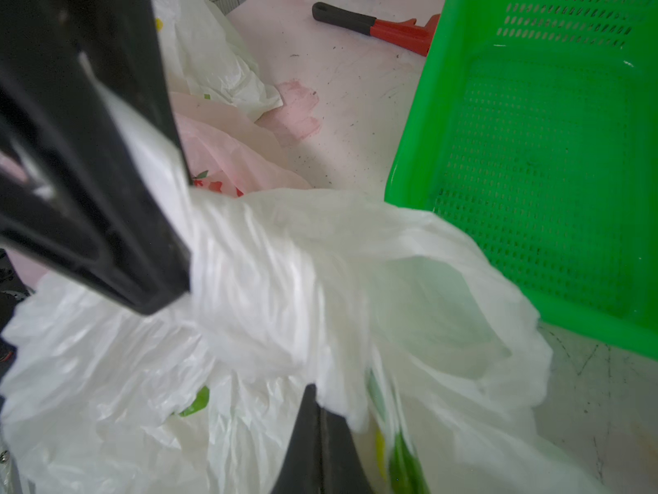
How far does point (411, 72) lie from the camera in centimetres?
37.8

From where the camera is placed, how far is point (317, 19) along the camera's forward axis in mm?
433

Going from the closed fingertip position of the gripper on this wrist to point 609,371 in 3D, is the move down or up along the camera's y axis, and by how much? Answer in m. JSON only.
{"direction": "down", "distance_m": 0.049}

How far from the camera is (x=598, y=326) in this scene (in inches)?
6.73

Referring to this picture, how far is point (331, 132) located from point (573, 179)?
27.0cm

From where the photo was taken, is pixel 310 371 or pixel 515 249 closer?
pixel 310 371

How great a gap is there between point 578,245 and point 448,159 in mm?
146

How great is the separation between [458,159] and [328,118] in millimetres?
170

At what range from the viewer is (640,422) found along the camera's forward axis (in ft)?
0.768

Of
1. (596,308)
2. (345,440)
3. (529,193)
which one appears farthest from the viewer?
(529,193)

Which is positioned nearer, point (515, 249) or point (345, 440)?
point (345, 440)

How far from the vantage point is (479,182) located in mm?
310

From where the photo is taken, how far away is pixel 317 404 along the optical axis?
0.081 m

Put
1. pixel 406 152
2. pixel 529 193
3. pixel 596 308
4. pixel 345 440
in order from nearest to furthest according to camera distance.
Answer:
pixel 345 440
pixel 406 152
pixel 596 308
pixel 529 193

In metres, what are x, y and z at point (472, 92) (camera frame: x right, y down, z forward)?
(0.179, -0.181, 0.352)

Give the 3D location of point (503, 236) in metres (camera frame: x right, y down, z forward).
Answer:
(0.177, -0.010, 0.289)

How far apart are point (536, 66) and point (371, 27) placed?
22.0 cm

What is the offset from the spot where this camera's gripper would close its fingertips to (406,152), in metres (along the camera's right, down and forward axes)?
(0.065, -0.120, 0.127)

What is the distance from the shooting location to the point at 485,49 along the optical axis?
36.6 cm

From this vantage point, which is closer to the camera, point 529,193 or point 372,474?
point 372,474

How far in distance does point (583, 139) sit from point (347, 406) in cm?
39.1

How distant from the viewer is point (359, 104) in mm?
370

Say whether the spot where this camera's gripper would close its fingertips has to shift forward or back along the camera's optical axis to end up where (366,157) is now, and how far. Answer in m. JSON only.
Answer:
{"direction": "forward", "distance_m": 0.245}

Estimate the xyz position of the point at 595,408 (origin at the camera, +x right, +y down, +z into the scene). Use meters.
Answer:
(0.217, 0.123, 0.239)

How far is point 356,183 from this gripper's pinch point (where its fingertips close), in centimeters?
26.6

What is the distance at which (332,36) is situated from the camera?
41.9 centimetres

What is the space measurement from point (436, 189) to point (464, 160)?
0.048 m
